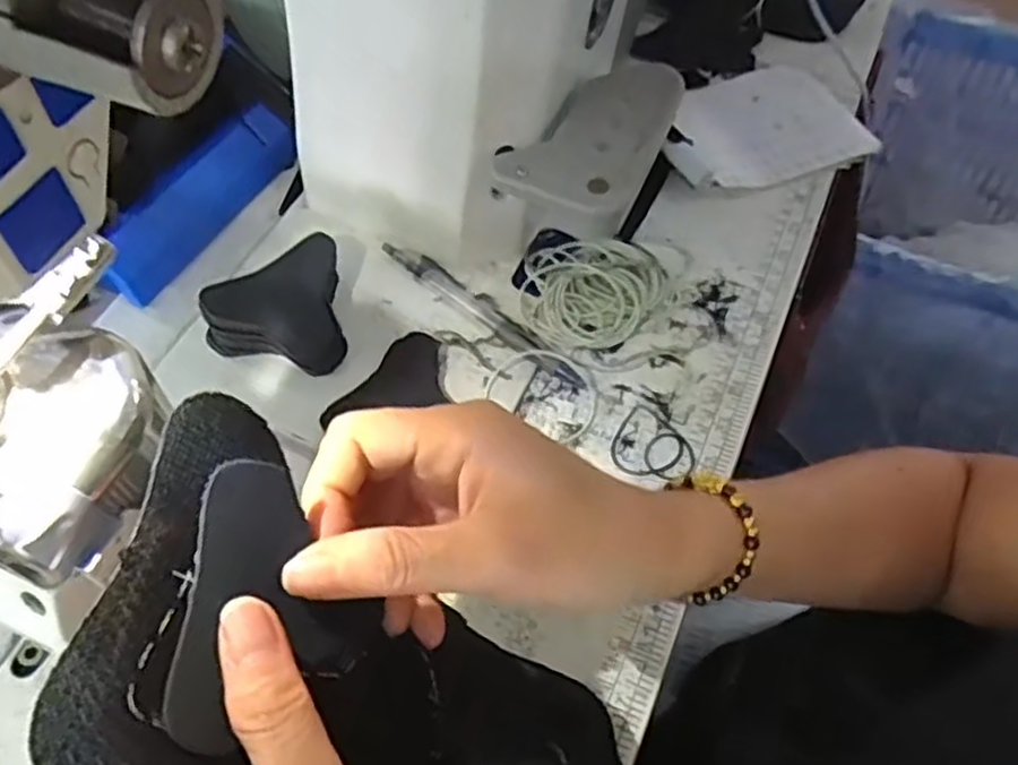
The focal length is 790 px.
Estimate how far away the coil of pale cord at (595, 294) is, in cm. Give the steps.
Endpoints: (522, 291), (671, 291)
True span ~ 8.7 cm
Span in the image = 671 - 522 = 149 px
Depth = focal length * true span / span in the image = 790 * 8.7 / 149 = 46.1 cm
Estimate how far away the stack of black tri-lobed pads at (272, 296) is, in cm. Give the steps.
Endpoints: (198, 300), (333, 300)
True span ~ 7.2 cm
Span in the image = 333 - 198 = 135 px
Depth = focal length * true span / span in the image = 790 * 7.2 / 135 = 42.1 cm
